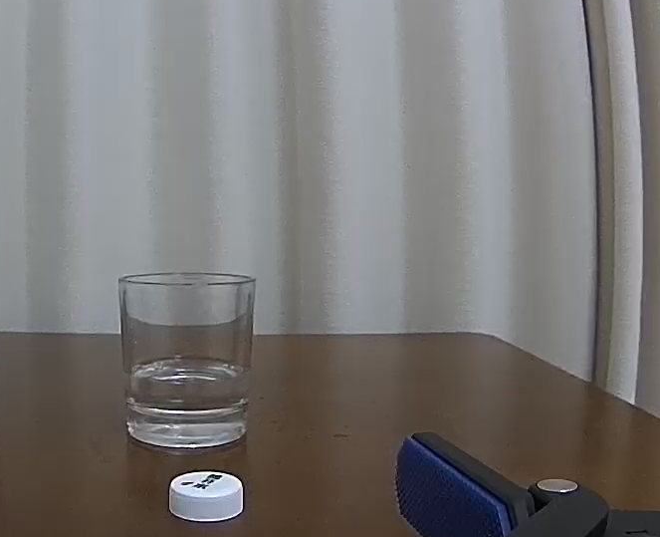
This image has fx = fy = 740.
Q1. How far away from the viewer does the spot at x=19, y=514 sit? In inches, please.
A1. 10.4in

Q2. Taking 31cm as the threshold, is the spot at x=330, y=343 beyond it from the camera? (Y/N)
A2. Y

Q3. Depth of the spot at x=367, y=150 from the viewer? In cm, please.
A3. 76.6cm

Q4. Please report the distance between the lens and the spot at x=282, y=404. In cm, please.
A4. 45.4cm

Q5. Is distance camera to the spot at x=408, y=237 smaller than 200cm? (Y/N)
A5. Y

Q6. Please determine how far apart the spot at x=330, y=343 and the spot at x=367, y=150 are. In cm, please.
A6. 21.4cm

